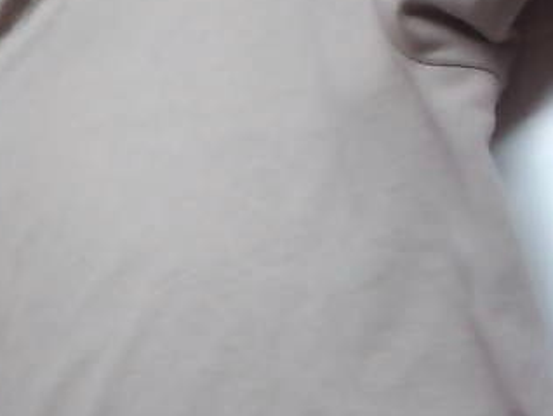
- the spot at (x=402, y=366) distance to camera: 20 centimeters.
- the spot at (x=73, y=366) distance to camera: 29 centimeters.
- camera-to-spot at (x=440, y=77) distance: 21 centimeters.
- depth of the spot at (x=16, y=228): 36 centimeters.
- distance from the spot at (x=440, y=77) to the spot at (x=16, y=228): 22 centimeters.
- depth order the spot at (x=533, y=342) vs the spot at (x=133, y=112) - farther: The spot at (x=133, y=112).
